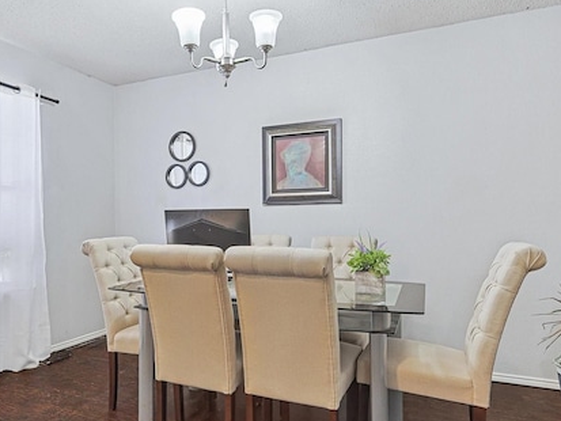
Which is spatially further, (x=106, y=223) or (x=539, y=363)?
(x=106, y=223)

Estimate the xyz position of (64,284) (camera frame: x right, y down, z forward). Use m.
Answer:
(-1.92, 0.66, 3.78)

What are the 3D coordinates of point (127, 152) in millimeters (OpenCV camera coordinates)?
(-1553, -581, 4384)

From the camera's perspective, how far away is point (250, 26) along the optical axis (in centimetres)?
317

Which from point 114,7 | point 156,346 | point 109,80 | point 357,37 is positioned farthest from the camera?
point 109,80

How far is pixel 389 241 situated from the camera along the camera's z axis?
11.4 ft

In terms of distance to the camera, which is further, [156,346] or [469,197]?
[469,197]

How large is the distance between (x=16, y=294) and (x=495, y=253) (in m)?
3.43

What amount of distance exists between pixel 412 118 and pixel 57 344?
3422 mm

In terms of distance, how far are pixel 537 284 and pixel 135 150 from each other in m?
3.54

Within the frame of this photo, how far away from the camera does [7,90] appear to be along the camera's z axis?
314 cm

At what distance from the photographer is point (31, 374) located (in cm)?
309

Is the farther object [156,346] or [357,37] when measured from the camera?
[357,37]

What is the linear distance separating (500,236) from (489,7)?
1509mm

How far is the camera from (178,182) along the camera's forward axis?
13.6ft

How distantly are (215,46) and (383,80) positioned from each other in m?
1.56

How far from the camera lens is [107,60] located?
3725 millimetres

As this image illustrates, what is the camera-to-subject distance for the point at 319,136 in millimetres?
3660

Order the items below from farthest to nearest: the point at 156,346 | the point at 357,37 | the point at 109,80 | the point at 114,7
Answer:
1. the point at 109,80
2. the point at 357,37
3. the point at 114,7
4. the point at 156,346

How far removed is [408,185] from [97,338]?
3084 mm

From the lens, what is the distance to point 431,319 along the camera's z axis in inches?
132

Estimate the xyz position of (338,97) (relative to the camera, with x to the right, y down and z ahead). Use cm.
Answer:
(45, -89, 363)

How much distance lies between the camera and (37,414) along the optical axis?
2.44m
